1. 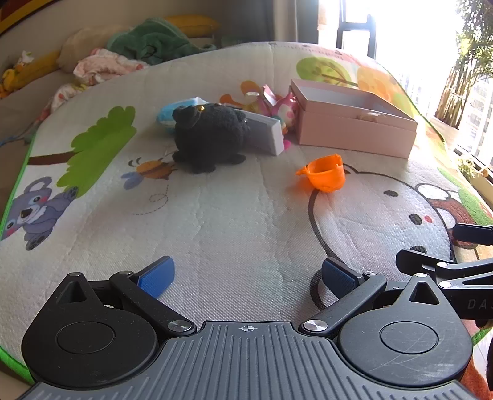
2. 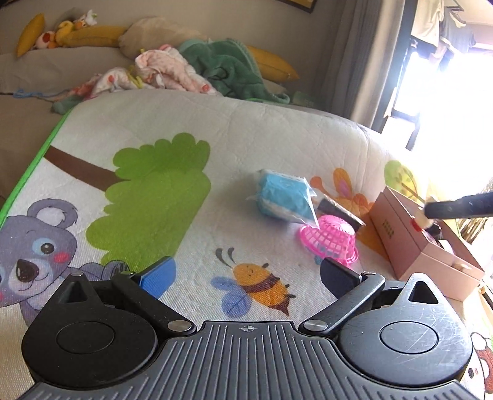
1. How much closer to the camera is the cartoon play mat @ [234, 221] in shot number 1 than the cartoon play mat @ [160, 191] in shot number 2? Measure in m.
0.061
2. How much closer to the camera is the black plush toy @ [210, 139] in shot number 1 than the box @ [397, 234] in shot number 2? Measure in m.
0.061
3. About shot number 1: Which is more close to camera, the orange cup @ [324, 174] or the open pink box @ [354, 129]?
orange cup
